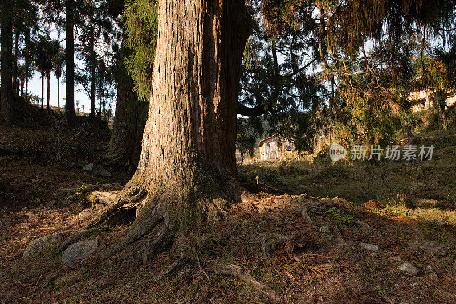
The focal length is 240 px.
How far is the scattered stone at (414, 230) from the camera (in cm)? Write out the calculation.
Endpoints: (408, 228), (422, 232)
Actual size: about 13.3 cm
Size in pixels = sqrt((422 - 408)^2 + (232 - 228)^2) = 15 px
Depth = focal length * actual size / size in pixels = 240 * 13.3 / 15 = 212.8 cm
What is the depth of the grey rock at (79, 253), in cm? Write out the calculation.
Endpoints: (62, 256), (97, 244)
Actual size: about 35.5 cm
Size in pixels = sqrt((97 - 62)^2 + (256 - 244)^2) = 37 px
Depth = focal length * actual size / size in pixels = 240 * 35.5 / 37 = 230.3 cm
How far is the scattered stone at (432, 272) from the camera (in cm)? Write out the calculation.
Endpoints: (427, 265), (437, 280)
Actual size: about 12.8 cm
Size in pixels = sqrt((437 - 427)^2 + (280 - 265)^2) = 18 px
Depth = focal length * actual size / size in pixels = 240 * 12.8 / 18 = 170.7 cm
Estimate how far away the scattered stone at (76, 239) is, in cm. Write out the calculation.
Endpoints: (58, 248), (95, 228)
Actual size: about 43.0 cm
Size in pixels = sqrt((95 - 58)^2 + (248 - 228)^2) = 42 px
Depth = focal length * actual size / size in pixels = 240 * 43.0 / 42 = 245.7 cm
